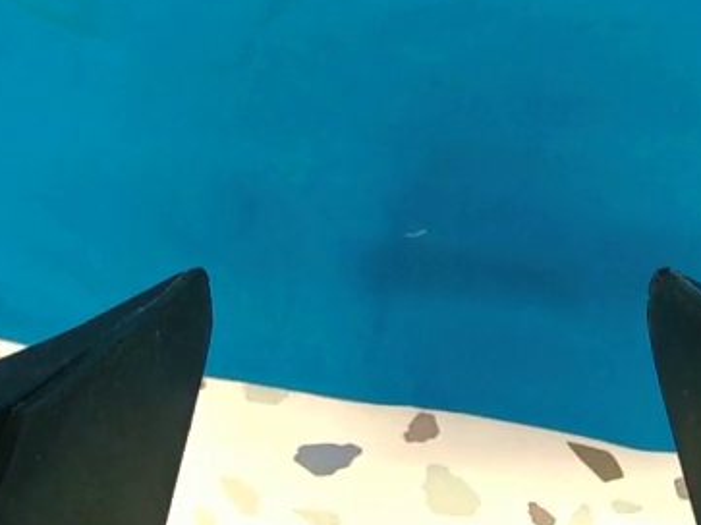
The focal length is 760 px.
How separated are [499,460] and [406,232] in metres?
0.073

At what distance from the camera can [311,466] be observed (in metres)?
0.231

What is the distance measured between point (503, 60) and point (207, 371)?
120 mm

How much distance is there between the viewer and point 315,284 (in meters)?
0.210

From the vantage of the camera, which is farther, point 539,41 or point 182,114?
point 182,114

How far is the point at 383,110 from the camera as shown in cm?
19.0

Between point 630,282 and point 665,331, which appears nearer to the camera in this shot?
point 665,331

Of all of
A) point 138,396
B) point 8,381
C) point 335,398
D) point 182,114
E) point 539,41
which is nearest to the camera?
point 8,381

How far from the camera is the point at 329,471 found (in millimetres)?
231

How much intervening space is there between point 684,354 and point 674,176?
73 millimetres

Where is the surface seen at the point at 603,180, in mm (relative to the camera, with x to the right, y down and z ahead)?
(64, -21, 186)

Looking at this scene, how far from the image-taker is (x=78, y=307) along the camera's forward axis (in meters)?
0.226

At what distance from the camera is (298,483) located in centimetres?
23.4

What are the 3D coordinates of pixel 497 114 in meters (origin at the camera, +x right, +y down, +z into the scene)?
(0.037, -0.037, 0.185)

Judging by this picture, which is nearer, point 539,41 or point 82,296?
point 539,41

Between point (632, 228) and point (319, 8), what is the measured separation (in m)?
0.097

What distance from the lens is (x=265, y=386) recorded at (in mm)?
225

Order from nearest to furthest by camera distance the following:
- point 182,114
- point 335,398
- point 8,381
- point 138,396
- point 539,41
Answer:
point 8,381 < point 138,396 < point 539,41 < point 182,114 < point 335,398

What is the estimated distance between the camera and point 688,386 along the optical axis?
0.123 meters

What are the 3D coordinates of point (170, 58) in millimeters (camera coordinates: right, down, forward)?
(-46, -52, 196)

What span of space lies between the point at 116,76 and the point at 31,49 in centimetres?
2.4

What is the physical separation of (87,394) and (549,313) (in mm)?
131

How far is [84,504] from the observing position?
103mm
